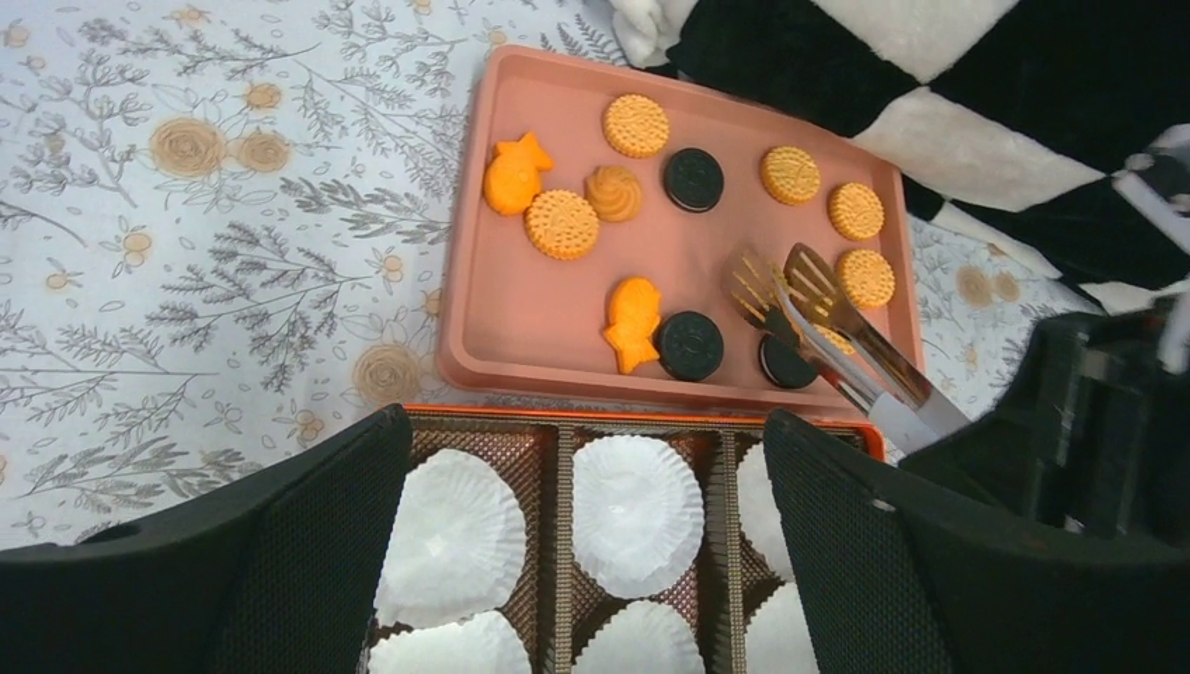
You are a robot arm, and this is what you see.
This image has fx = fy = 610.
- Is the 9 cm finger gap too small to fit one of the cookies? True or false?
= False
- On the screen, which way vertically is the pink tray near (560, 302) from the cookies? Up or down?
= down
